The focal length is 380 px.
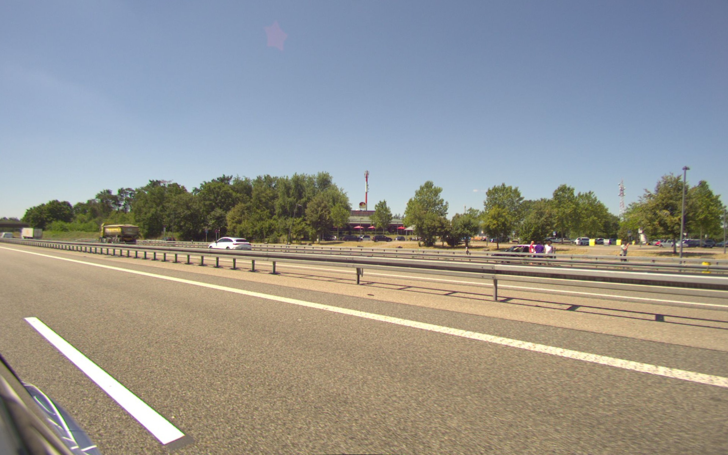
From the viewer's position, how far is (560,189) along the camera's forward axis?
202ft

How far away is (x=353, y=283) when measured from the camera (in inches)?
443

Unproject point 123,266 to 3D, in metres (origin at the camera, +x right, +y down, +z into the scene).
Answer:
(-10.68, 1.78, 17.20)

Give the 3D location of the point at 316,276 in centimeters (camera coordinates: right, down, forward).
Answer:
(-150, 172, 1342)

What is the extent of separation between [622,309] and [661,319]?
0.92 m

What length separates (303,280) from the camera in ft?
39.7

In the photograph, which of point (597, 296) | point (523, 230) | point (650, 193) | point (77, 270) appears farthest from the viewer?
point (523, 230)

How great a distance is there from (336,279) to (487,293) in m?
4.91

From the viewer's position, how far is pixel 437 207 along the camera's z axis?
79426 mm

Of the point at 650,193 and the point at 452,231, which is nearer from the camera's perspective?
the point at 650,193

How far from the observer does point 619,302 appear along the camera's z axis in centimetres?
841

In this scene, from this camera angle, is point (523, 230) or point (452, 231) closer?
point (523, 230)

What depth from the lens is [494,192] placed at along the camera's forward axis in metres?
66.9

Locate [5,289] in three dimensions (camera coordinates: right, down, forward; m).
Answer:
(-9.68, 1.67, 10.37)

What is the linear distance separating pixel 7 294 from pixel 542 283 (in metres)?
12.5

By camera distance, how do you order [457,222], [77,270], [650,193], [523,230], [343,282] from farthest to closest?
[457,222] > [523,230] > [650,193] > [77,270] > [343,282]

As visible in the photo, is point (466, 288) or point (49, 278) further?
point (49, 278)

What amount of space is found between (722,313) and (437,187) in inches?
2870

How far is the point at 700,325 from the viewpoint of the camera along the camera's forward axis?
5.98 m

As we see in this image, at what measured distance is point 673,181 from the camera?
34.1m

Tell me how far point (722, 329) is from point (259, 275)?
11.6 meters

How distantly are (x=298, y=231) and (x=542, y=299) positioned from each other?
2310 inches

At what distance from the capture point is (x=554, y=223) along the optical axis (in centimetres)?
4017
